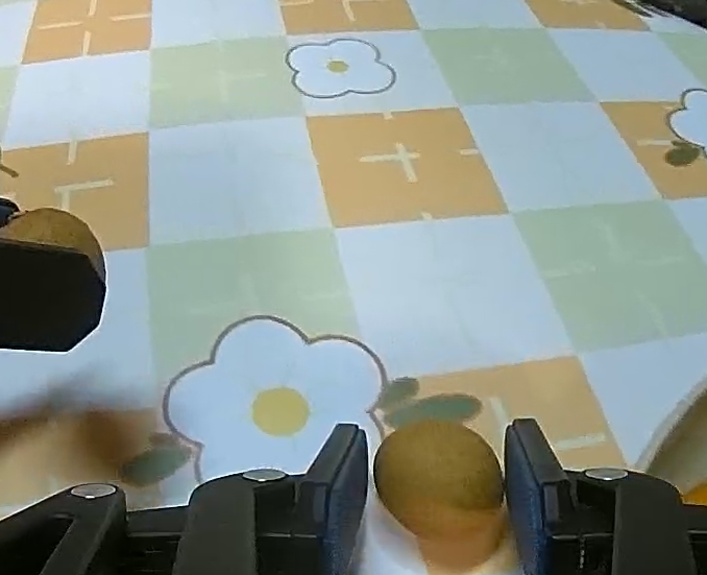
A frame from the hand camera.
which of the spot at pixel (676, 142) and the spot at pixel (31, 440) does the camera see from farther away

the spot at pixel (676, 142)

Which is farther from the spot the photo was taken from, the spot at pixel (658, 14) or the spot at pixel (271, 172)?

the spot at pixel (658, 14)

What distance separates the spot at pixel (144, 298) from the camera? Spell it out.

two hundred thirteen millimetres

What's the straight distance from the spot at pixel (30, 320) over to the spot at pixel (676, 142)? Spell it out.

two hundred thirty-one millimetres

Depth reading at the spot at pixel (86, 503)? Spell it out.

eighty-eight millimetres

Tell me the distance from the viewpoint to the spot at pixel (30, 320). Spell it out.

one hundred twenty-seven millimetres

